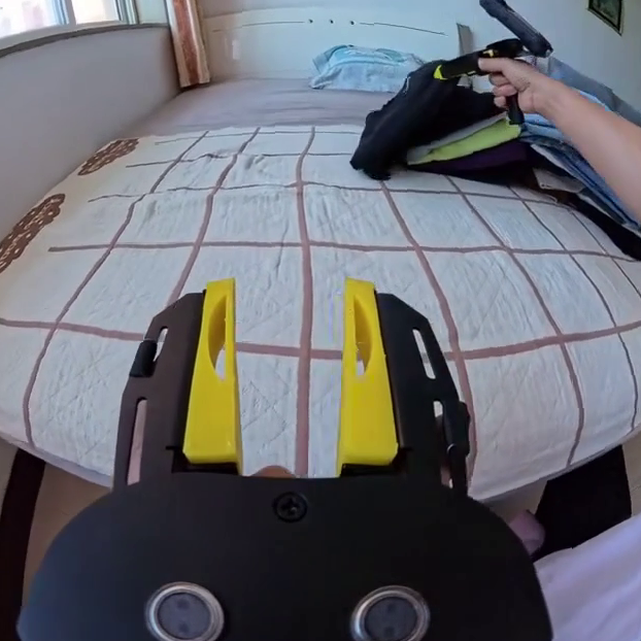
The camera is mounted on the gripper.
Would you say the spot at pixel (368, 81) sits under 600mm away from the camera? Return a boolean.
False

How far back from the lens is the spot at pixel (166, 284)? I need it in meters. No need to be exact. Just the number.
0.43

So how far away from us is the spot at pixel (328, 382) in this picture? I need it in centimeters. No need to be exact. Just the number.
35

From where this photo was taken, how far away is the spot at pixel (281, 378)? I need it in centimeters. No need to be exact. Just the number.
35

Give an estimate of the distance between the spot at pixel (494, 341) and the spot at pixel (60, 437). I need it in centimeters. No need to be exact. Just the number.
64

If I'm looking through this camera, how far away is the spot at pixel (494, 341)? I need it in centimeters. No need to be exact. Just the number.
39

